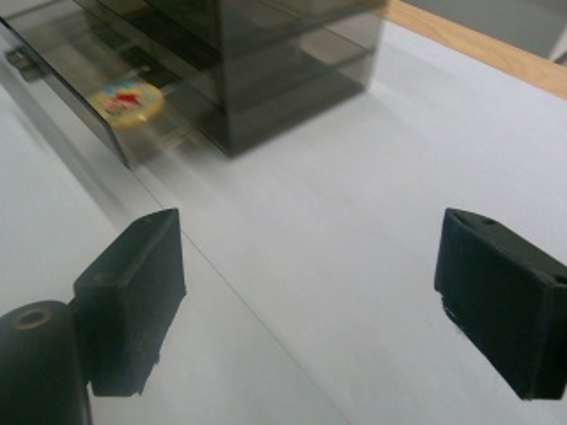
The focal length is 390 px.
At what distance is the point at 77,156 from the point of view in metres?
0.248

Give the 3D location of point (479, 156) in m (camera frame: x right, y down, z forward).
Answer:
(0.130, -0.037, 0.257)

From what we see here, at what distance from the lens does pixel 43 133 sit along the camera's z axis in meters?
0.262

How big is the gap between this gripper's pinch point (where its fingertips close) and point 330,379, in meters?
0.083

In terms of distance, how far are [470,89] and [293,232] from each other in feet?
0.671

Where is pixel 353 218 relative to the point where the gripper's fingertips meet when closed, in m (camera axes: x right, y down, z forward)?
(0.033, -0.003, 0.107)

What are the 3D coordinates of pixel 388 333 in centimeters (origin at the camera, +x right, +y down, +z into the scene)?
(4.8, 5.6, 17.8)

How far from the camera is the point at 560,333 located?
0.228 feet

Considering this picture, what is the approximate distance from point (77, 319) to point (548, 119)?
0.331m

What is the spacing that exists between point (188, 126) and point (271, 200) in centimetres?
6.3

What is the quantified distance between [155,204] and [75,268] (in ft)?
0.178

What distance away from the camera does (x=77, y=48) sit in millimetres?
299

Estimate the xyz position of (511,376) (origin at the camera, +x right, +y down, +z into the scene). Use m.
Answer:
(0.045, 0.033, 0.077)

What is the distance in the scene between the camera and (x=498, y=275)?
0.259 ft

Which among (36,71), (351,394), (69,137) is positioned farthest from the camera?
(69,137)

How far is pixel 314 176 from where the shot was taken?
0.791ft

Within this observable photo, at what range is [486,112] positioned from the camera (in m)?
0.289

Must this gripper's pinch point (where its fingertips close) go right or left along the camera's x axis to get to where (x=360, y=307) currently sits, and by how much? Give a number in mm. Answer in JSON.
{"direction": "right", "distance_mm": 30}

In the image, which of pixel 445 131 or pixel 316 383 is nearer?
pixel 316 383

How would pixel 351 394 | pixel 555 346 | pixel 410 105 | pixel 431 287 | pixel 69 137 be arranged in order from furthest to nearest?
pixel 410 105 → pixel 69 137 → pixel 431 287 → pixel 351 394 → pixel 555 346

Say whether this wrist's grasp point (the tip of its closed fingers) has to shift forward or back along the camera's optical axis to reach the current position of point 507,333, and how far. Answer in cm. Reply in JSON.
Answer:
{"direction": "back", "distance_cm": 3.5}

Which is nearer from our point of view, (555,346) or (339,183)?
(555,346)

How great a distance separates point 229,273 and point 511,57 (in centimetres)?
36.3

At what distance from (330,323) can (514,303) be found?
112 millimetres

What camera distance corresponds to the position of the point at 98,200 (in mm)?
224

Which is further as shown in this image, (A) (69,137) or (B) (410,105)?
(B) (410,105)

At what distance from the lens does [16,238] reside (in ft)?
0.674
